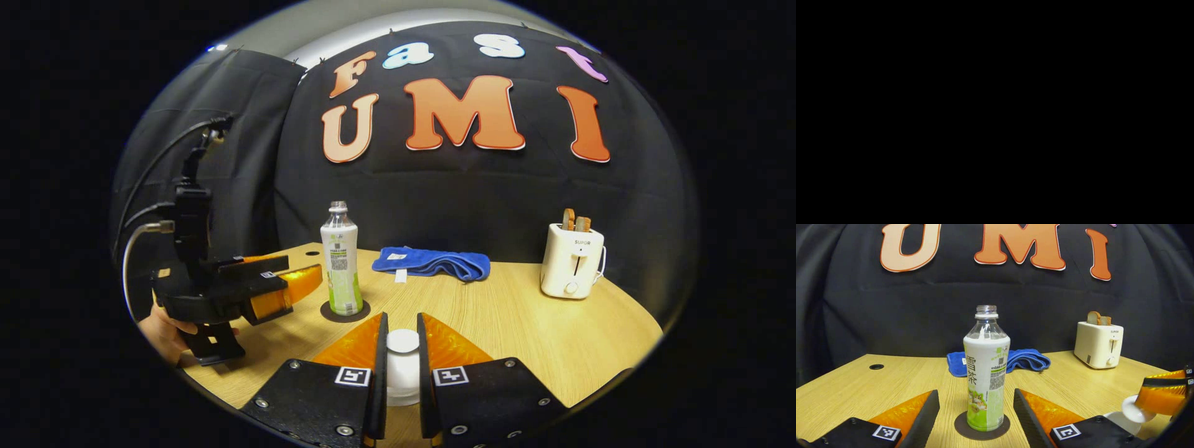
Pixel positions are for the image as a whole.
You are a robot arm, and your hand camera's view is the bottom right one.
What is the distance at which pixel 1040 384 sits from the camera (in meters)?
0.358

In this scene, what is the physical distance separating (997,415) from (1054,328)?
49.6 centimetres

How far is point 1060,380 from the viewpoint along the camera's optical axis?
0.378 meters

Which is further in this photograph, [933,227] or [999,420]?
[933,227]

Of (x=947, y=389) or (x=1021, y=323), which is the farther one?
(x=1021, y=323)

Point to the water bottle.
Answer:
(986, 370)

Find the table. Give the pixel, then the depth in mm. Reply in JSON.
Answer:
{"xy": [897, 378], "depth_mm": 342}

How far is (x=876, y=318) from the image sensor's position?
45.9 cm

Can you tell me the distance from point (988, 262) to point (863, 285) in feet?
1.643

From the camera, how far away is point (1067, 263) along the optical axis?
512mm

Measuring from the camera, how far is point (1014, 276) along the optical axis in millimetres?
495

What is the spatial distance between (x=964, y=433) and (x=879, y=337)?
0.530 metres

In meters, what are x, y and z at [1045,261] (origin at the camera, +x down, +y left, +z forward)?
(-0.304, -0.192, 0.489)

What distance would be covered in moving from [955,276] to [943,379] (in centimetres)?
36.5

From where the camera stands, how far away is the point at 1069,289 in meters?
0.550

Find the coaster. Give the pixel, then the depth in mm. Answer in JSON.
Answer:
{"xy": [961, 427], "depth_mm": 194}

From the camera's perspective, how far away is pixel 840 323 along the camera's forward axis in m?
0.423

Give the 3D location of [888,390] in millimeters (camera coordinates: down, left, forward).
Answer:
(147, 236, 271)

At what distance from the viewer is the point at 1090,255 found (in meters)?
0.512
